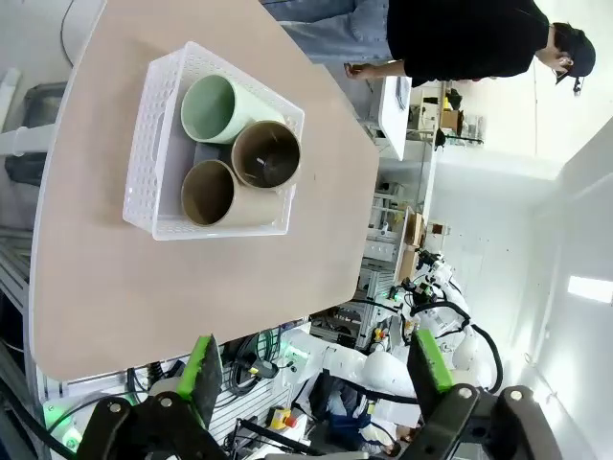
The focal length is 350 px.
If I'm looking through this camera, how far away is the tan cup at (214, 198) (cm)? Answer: 46.0cm
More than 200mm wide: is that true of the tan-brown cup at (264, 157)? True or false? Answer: False
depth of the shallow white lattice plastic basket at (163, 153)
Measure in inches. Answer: 12.9in
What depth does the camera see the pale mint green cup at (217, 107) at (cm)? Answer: 42.5cm
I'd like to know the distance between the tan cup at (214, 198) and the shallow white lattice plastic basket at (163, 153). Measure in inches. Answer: 5.5in
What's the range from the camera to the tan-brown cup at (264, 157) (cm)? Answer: 46.6cm
